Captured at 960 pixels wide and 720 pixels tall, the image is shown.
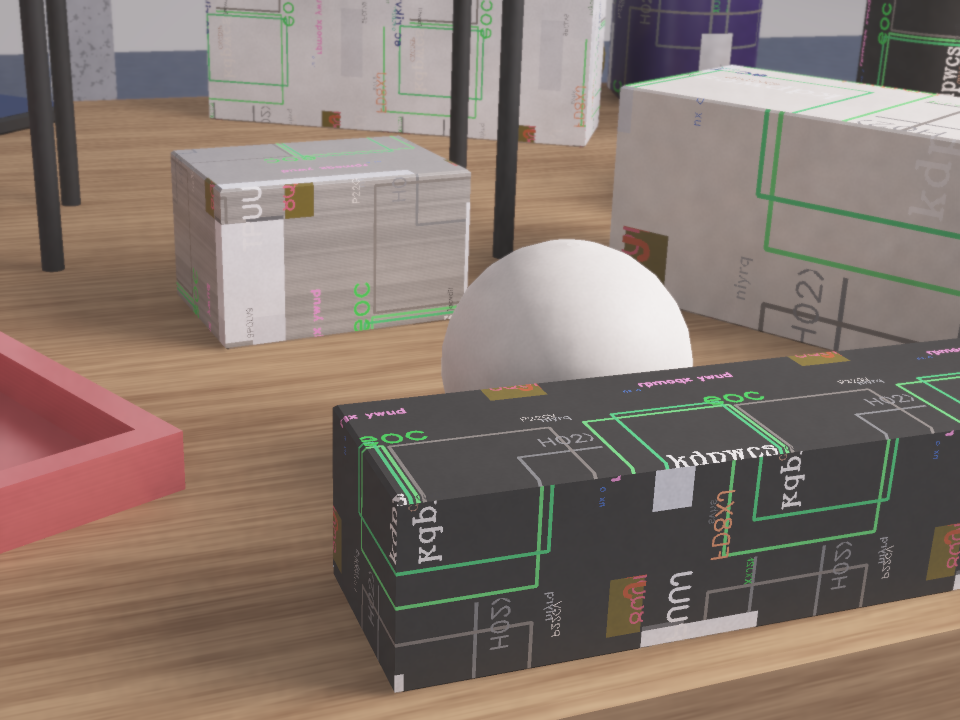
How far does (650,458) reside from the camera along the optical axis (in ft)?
0.783

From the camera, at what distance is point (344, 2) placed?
662mm

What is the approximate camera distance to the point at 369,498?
0.237 metres

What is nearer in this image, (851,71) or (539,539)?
(539,539)

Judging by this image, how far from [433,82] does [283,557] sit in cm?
42.9

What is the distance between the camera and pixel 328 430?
33.7cm

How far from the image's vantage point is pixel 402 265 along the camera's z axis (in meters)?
0.403

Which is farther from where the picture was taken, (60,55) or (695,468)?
(60,55)

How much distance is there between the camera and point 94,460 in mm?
285

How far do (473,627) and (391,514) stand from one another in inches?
1.06

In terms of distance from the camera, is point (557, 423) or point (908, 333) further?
point (908, 333)

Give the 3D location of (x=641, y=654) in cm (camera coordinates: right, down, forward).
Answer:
(3.0, 5.4, 24.8)

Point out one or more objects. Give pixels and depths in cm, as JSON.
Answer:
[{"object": "box", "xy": [318, 237], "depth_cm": 38.7}]

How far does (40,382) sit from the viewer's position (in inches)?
12.89

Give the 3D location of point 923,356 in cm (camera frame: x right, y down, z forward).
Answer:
(9.6, -0.1, 29.2)

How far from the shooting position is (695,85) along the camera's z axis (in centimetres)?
43.1

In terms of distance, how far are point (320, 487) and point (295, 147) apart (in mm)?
152

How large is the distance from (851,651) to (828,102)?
0.682ft
